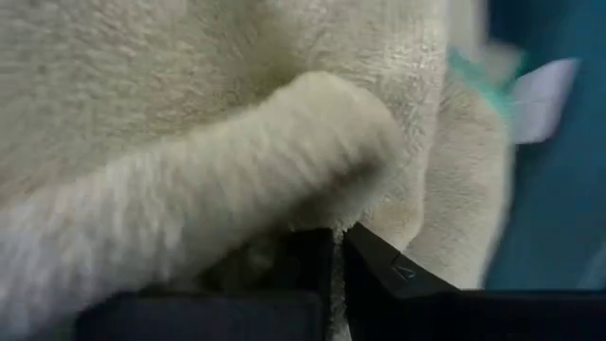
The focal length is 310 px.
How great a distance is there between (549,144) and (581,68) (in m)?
0.03

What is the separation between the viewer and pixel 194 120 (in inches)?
3.23

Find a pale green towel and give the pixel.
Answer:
(337,283)

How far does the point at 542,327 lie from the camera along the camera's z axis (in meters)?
0.04

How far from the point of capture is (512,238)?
0.14 meters

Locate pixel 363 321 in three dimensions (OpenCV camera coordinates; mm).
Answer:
(14, 35, 72)

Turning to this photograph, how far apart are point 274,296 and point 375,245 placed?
0.05 metres

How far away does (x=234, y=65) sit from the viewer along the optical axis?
0.08 meters

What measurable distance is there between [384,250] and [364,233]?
1.2 cm

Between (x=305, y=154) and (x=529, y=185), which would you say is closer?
(x=305, y=154)

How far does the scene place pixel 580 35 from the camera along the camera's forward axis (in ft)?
0.40

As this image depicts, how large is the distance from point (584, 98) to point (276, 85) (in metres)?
0.12

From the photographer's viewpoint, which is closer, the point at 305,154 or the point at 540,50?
the point at 305,154

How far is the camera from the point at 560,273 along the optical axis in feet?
0.39

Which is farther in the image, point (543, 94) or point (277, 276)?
point (543, 94)

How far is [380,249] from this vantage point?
7.7 centimetres

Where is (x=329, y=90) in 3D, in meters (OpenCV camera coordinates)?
(0.006, -0.022, 0.080)

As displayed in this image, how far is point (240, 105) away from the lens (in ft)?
0.28
